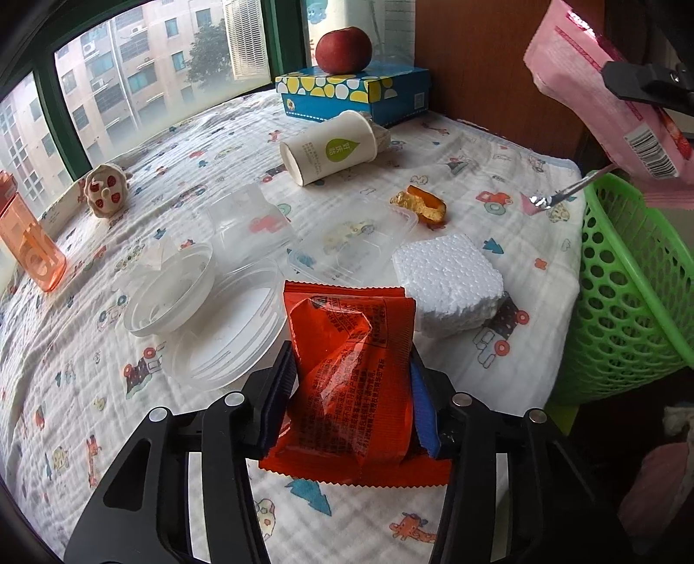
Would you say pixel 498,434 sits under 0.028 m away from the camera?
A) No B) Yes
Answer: A
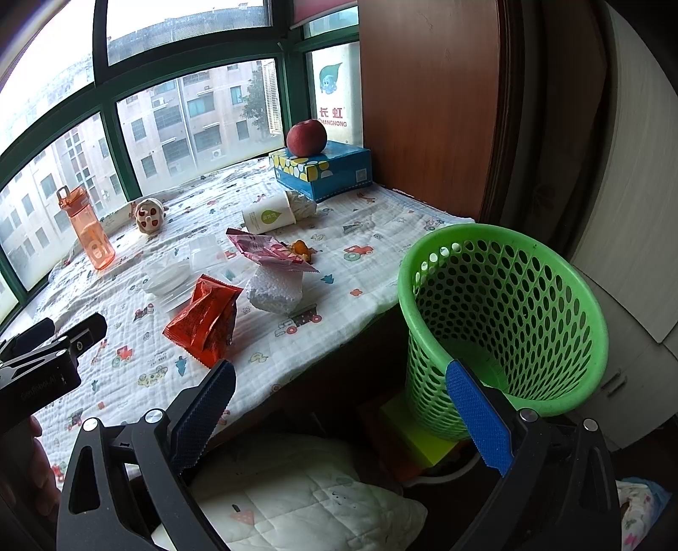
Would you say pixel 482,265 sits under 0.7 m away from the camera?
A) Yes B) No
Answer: A
